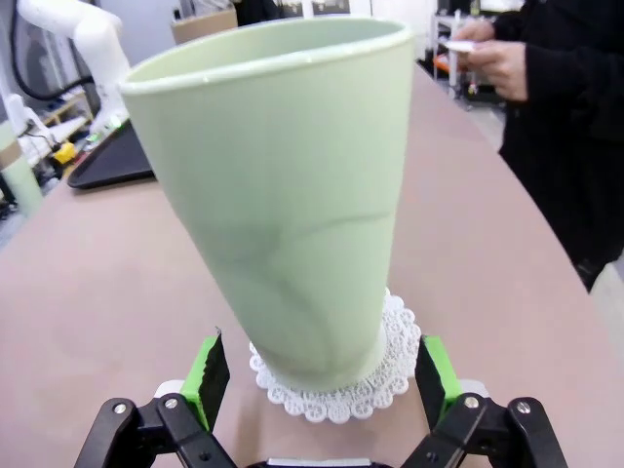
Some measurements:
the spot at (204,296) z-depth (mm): 234
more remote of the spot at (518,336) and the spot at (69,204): spot at (69,204)
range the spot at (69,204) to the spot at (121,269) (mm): 200
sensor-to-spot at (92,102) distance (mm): 4123
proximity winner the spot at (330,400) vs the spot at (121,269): spot at (330,400)
